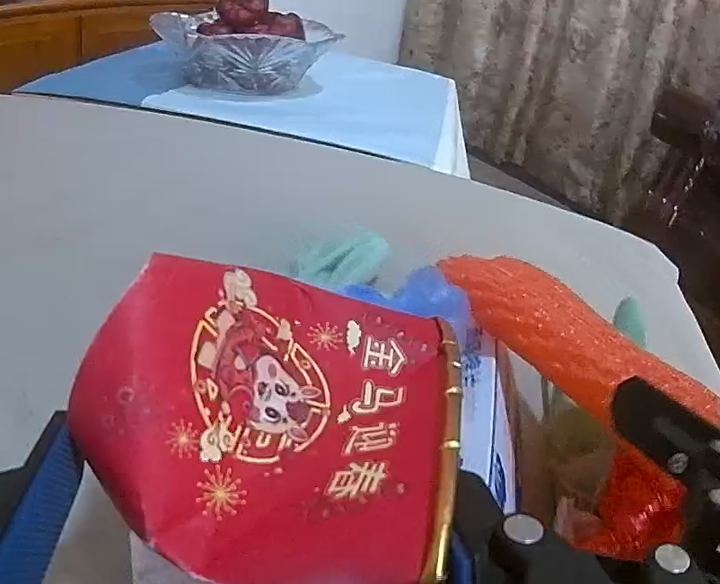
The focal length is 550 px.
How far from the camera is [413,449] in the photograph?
0.100 m

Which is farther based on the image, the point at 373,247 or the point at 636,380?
the point at 373,247

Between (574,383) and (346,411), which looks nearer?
(346,411)

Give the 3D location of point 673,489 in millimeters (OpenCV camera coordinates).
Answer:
(113, 66, 161)

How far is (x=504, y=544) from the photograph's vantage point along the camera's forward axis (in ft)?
0.255

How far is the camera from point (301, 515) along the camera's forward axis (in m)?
0.089

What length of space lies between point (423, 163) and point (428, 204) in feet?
0.355

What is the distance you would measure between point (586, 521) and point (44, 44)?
4.371 feet

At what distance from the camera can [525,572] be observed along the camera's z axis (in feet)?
0.234

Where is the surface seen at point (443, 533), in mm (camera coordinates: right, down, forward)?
(15, 39, 84)

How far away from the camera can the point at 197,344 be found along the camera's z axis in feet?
0.341

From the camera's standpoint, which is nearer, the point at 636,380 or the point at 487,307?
the point at 636,380

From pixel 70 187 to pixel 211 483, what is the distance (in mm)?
374

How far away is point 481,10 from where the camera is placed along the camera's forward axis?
2093 millimetres

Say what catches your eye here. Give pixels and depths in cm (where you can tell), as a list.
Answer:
- red paper cup (274, 425): 10.5 cm
- glass fruit bowl (247, 53)

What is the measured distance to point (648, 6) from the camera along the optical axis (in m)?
1.623

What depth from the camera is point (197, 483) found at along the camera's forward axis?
91mm

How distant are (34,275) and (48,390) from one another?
0.335 ft
